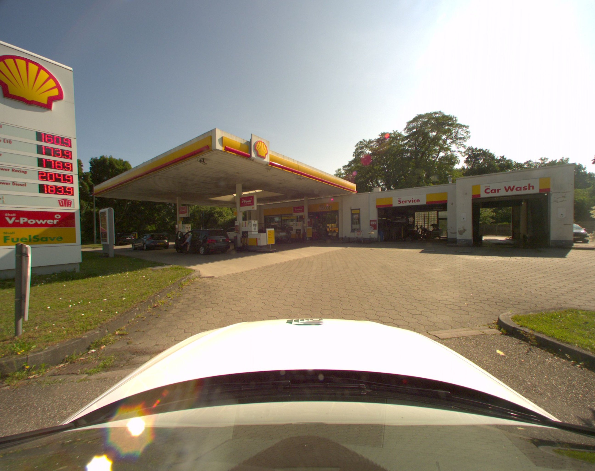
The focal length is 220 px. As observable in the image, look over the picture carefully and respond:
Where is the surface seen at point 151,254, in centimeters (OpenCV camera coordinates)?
(-1001, 132, 1480)

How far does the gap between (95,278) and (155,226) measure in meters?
40.6

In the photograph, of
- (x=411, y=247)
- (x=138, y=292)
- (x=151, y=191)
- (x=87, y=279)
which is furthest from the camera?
(x=151, y=191)

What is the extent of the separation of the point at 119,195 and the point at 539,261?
2768 centimetres

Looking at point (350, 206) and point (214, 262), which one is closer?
point (214, 262)

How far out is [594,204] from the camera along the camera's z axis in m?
2.72

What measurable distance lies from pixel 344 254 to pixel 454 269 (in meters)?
5.48

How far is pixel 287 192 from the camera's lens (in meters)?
20.3

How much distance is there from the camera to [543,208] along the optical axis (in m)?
15.4

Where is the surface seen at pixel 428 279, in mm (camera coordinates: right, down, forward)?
(3639, 1288, 6372)

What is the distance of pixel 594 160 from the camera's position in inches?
2223

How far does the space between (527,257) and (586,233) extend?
29.4 feet

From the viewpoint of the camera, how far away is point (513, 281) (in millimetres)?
5924

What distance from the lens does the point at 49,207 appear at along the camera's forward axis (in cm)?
724

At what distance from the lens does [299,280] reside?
6.86 metres

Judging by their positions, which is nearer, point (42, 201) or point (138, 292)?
point (138, 292)

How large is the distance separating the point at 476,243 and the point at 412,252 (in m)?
6.58

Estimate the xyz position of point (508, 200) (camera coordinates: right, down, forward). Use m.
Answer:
(14.23, -2.25, 15.30)

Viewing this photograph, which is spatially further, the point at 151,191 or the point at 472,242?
the point at 151,191

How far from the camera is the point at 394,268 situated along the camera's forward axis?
26.1 ft

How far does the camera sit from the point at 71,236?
25.2 ft

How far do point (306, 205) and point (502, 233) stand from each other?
27.0 meters

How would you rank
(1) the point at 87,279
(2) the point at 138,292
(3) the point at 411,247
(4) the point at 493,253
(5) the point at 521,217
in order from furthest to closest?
(5) the point at 521,217, (3) the point at 411,247, (4) the point at 493,253, (1) the point at 87,279, (2) the point at 138,292
